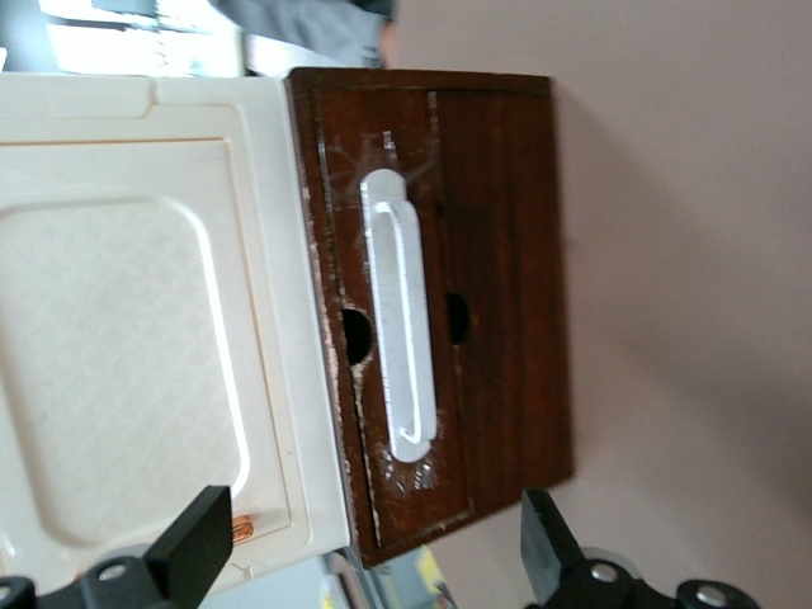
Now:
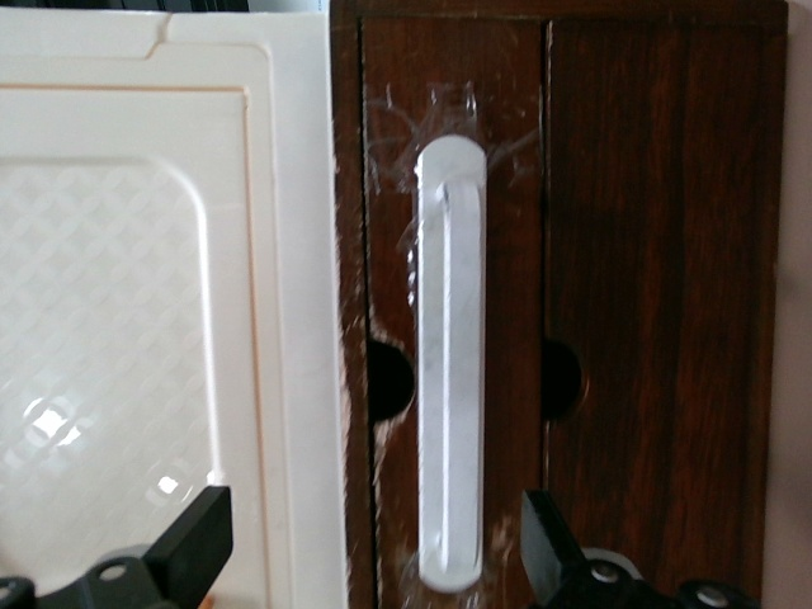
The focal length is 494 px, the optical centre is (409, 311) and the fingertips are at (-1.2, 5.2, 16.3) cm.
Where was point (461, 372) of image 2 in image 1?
[416, 319]
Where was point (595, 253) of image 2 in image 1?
[471, 235]
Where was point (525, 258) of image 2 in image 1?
[431, 243]
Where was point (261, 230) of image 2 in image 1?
[251, 243]
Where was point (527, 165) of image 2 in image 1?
[427, 184]
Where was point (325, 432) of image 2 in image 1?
[314, 380]
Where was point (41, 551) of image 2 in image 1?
[100, 522]
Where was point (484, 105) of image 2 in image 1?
[397, 147]
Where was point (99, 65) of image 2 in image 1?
[102, 123]
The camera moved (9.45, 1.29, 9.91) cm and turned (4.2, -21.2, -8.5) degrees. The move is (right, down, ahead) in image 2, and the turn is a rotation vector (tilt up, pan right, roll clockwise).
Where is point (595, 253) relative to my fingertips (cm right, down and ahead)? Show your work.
Same point in image 1: (471, 235)
Lens distortion: small
Corrected for the turn = (471, 235) rotated by (-4.2, 21.2, 8.5) degrees = (683, 291)
Parallax in x = 683 - 595 = 88 px
Pixels from centre = 683 - 409 = 274 px
Depth = (focal length · move right - pixels from centre · move ahead) / parallax = (494 · 9.45 - 274 · 9.91) / 88 = (4668.3 - 2715.34) / 88 = 1952.96 / 88 = 22.2 cm
Right of the camera = (x - centre x) · depth / focal length = (595 - 409) · 22.2 / 494 = 8.4 cm
Down from the camera = (y - centre y) · depth / focal length = (253 - 311) · 22.2 / 494 = -2.6 cm
Offset = (right, down, depth) - fingertips = (8.4, -2.6, 22.2) - (-1.2, 5.2, 16.3) = (9.6, -7.8, 5.9) cm
Would the fingertips close on that exact spot? no
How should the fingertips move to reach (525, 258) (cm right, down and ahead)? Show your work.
Same point in image 1: (431, 243)
Lens distortion: small
Corrected for the turn = (431, 243) rotated by (-4.2, 21.2, 8.5) degrees = (633, 294)
Parallax in x = 633 - 525 = 108 px
Pixels from centre = 633 - 409 = 224 px
Depth = (focal length · move right - pixels from centre · move ahead) / parallax = (494 · 9.45 - 224 · 9.91) / 108 = (4668.3 - 2219.84) / 108 = 2448.46 / 108 = 22.7 cm
Right of the camera = (x - centre x) · depth / focal length = (525 - 409) · 22.7 / 494 = 5.3 cm
Down from the camera = (y - centre y) · depth / focal length = (258 - 311) · 22.7 / 494 = -2.4 cm
Offset = (right, down, depth) - fingertips = (5.3, -2.4, 22.7) - (-1.2, 5.2, 16.3) = (6.5, -7.6, 6.4) cm
Would the fingertips close on that exact spot? no
